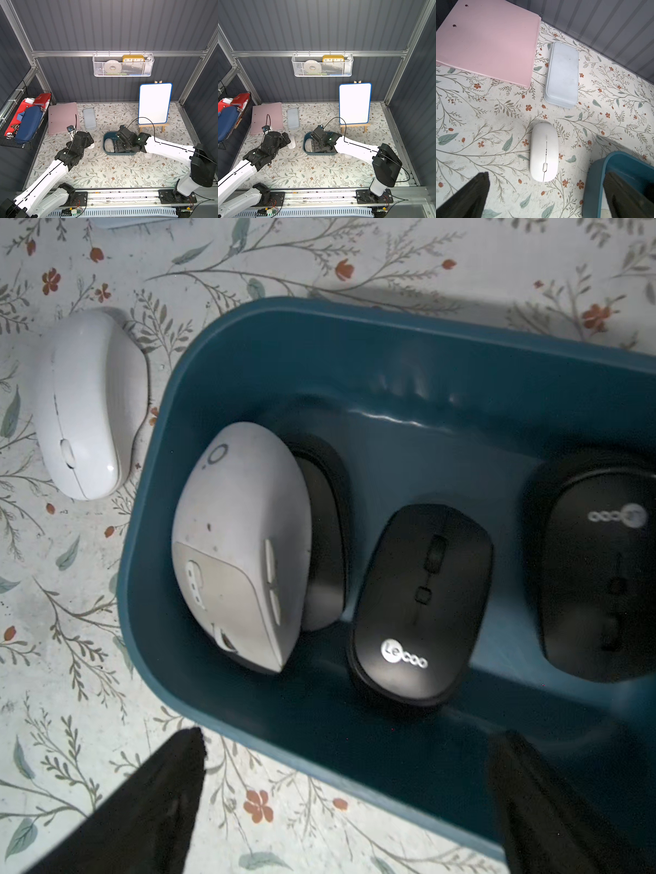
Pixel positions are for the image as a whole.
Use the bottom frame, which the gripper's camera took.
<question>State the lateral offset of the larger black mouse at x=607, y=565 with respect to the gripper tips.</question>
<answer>right: 10 centimetres</answer>
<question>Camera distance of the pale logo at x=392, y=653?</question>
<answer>16 centimetres</answer>
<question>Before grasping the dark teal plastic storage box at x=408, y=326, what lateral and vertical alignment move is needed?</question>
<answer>right: 2 centimetres, up: 9 centimetres</answer>
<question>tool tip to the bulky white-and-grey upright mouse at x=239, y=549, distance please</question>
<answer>8 centimetres</answer>
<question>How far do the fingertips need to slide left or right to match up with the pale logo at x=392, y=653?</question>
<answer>right: 2 centimetres</answer>
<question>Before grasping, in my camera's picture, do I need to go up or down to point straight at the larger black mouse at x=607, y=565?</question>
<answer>up</answer>
